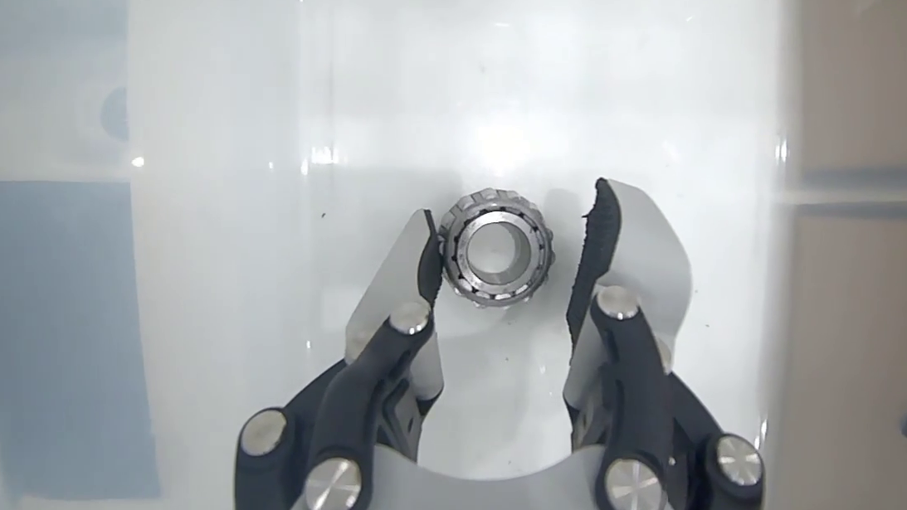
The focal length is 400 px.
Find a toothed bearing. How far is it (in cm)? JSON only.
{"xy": [498, 249], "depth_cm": 12.8}
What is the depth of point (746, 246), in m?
0.144
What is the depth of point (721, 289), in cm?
14.5
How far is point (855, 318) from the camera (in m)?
0.117
